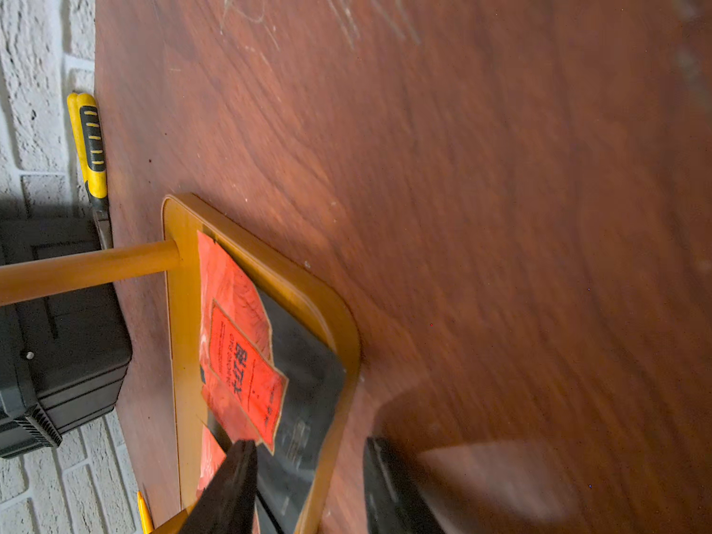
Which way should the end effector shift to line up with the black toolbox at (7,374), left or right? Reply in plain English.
Easy: left.
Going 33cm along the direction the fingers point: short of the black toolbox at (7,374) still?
no
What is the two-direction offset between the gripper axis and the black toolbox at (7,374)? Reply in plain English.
It's 28.5cm to the left and 11.9cm down.
